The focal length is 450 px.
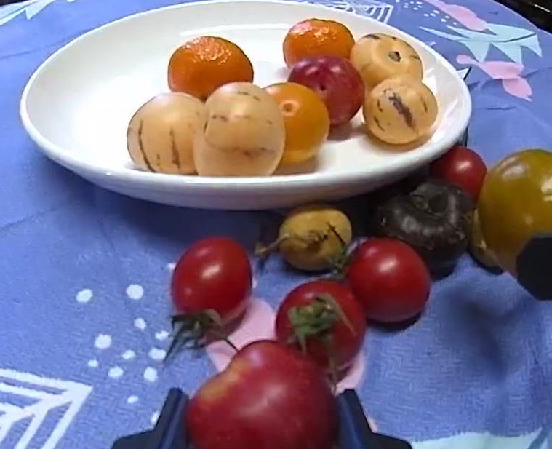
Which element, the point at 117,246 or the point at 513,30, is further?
the point at 513,30

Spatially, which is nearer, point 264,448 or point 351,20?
point 264,448

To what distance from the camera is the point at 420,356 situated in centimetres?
14.7

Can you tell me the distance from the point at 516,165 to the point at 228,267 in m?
0.096

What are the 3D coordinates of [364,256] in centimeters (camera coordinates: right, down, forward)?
(3.1, 1.1, 15.2)

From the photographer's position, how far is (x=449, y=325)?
157mm

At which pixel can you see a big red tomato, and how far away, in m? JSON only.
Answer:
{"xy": [260, 415], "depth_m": 0.097}

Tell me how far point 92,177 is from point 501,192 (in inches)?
5.69

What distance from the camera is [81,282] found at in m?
0.163

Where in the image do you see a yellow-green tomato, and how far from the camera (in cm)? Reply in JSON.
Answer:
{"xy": [537, 208], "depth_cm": 10.7}

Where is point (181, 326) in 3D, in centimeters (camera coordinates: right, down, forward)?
(-3.2, 3.4, 14.6)

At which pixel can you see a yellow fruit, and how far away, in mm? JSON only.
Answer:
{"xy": [314, 236], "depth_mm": 158}

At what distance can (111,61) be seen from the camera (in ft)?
0.921

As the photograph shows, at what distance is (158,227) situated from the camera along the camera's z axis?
185 mm

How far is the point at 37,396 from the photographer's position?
127mm

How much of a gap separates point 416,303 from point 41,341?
0.136 m

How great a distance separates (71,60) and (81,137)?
80 millimetres

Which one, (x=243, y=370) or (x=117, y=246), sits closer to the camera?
(x=243, y=370)

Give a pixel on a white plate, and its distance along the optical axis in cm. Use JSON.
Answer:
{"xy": [87, 114], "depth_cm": 24.1}

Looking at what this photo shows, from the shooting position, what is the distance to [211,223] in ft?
0.618

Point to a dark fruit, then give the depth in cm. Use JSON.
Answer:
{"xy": [424, 220], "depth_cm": 17.0}

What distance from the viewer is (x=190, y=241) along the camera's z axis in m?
0.180
